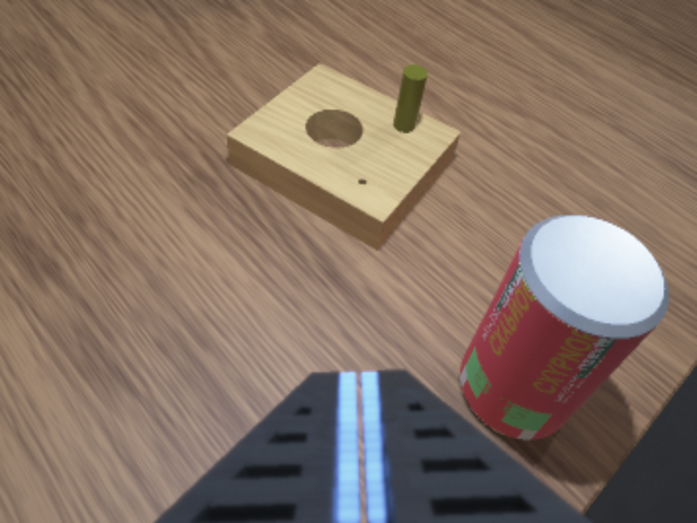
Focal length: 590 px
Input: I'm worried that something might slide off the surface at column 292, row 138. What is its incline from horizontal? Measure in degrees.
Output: 0
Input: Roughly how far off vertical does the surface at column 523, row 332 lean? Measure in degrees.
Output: 0
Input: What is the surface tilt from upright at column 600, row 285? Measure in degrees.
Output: 90
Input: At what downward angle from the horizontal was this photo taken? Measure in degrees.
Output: 53
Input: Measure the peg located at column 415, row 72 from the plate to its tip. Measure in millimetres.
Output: 49
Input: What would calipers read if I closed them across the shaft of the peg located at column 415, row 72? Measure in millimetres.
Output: 17
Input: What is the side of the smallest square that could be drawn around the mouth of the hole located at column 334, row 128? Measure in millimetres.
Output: 43
